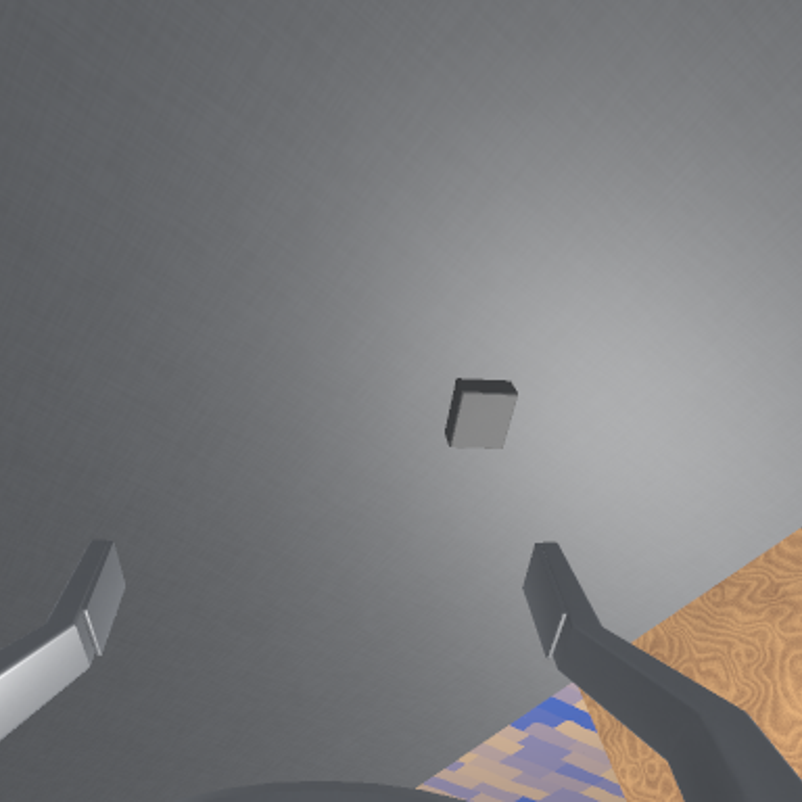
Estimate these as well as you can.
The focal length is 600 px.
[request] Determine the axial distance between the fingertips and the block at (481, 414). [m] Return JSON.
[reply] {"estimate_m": 0.102}
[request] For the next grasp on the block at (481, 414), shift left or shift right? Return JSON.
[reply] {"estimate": "right"}
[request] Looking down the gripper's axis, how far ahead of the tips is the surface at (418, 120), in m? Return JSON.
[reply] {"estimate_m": 0.115}
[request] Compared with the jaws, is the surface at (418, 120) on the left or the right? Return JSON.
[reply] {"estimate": "right"}
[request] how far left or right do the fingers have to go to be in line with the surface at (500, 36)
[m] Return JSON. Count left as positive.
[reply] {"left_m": -0.055}
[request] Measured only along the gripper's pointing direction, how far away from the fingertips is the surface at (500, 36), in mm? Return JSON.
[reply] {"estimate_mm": 116}
